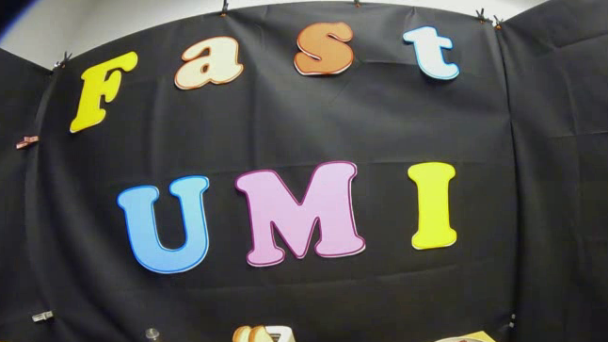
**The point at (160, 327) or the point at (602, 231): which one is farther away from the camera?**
the point at (160, 327)

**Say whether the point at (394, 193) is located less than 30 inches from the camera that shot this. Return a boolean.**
false

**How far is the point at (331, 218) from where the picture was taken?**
35.0 inches

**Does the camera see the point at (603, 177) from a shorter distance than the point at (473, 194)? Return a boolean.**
true

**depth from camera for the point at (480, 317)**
33.0 inches

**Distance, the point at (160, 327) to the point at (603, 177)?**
60.5 inches

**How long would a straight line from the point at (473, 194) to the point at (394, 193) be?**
12.0 inches

